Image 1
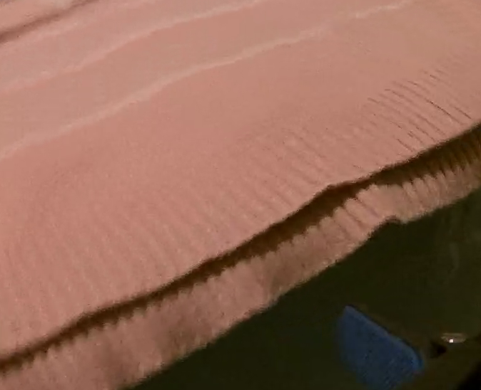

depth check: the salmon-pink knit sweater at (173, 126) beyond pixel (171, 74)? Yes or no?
No.
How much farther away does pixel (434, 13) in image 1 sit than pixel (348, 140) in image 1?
9.1 centimeters.
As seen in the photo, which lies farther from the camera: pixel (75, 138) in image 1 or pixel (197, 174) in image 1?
Pixel (75, 138) in image 1.
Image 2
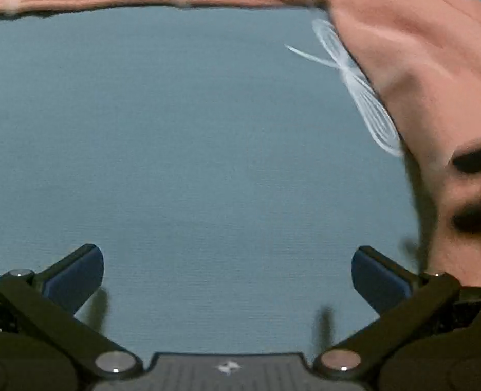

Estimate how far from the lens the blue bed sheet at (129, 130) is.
21.5 centimeters.
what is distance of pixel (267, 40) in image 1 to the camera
30.5 centimeters.
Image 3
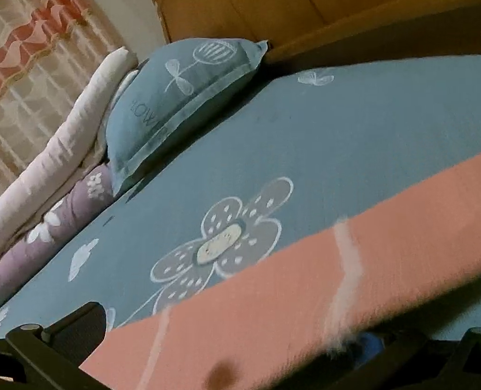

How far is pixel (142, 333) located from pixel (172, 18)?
122.9 centimeters.
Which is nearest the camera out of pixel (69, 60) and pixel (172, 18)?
Pixel (172, 18).
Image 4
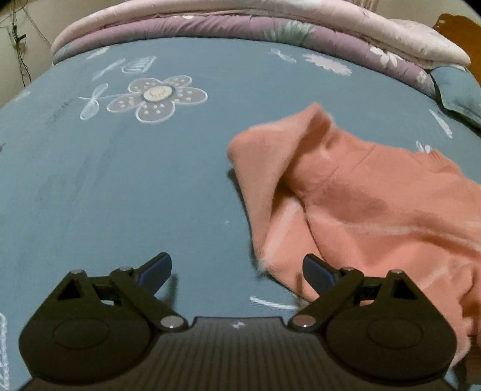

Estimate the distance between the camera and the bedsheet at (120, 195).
20.5 centimeters.
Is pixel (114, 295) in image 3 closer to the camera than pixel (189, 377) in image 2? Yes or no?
No.
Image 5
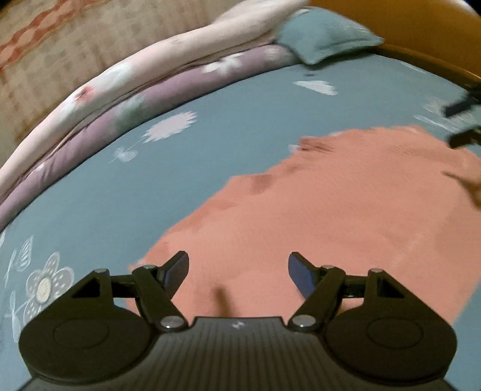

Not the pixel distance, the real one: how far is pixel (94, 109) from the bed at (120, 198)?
37.8 centimeters.
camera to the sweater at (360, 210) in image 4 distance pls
18.3 centimeters.
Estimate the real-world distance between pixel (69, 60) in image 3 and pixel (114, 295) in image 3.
219.5 centimeters.
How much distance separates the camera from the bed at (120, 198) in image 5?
36.4 centimeters.
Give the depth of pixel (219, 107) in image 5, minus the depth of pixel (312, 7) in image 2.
20.1 centimeters.
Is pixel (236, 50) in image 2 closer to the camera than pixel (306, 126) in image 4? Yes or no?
No.
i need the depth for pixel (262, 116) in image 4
29.8 centimeters.
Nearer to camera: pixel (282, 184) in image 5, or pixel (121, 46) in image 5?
Pixel (282, 184) in image 5.
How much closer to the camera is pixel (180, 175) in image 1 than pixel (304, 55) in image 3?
33.2 centimeters.
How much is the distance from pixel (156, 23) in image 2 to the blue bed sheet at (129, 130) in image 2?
10.8 centimeters.
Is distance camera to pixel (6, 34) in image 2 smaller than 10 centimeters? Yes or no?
No.
